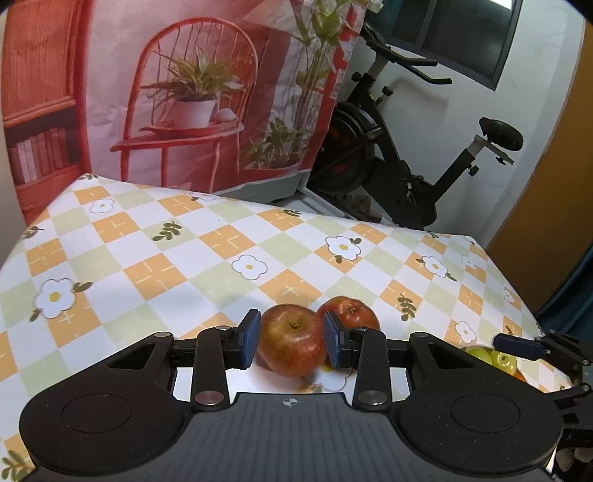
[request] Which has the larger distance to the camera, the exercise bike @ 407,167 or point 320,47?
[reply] the exercise bike @ 407,167
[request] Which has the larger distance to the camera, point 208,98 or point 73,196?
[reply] point 208,98
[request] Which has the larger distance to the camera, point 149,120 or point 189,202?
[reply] point 149,120
